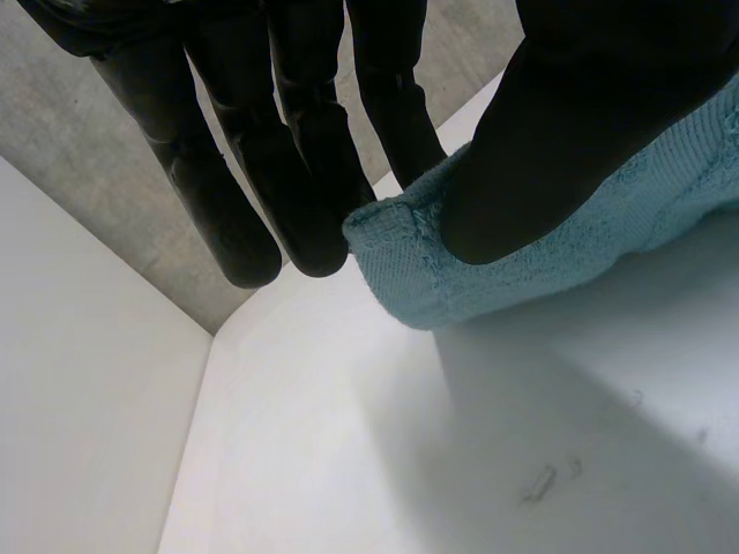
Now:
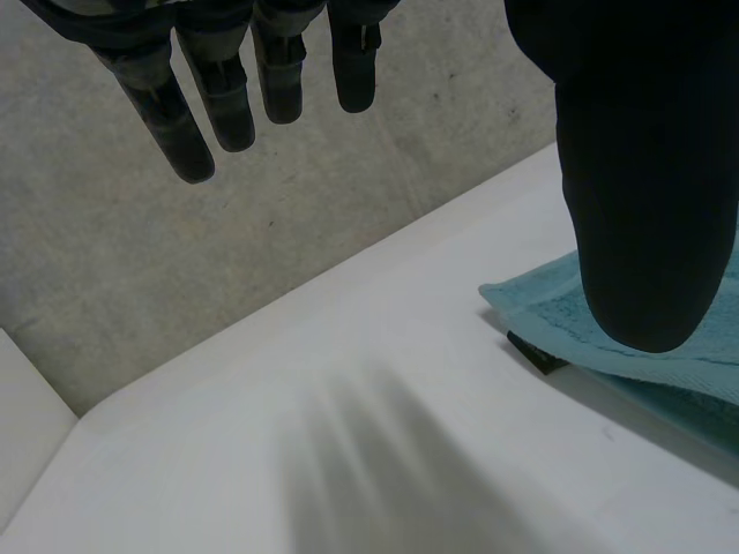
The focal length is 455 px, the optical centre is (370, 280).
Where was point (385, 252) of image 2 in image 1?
[452, 130]
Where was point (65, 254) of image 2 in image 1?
[165, 196]
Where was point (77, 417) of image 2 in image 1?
[212, 335]
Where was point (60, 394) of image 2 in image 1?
[193, 318]
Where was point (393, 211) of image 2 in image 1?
[451, 89]
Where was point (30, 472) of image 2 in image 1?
[194, 375]
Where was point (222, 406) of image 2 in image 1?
[339, 288]
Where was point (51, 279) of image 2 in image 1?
[160, 221]
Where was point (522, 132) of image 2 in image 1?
out of view
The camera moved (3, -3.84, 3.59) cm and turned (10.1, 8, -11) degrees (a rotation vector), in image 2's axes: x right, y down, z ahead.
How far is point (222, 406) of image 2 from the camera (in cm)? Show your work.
Match in image 1: (339, 288)
Lens distortion: small
With the camera's turn undone = (339, 288) rotated by (-10.1, -8, 11) degrees = (264, 357)
Disparity in y = 357 - 406 = -49 px
Pixels from centre = 357 - 280 = 77 px
Depth = (focal length · move down - pixels from centre · move ahead) / disparity = (455 · (-3.84) - 77 · 3.59) / (-49) = (-1747.2 - 276.43) / (-49) = -2023.63 / (-49) = 41.3 cm
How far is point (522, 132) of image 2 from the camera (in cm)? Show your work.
Match in image 1: out of view, so can't triangulate
Depth ≈ 73.2 cm
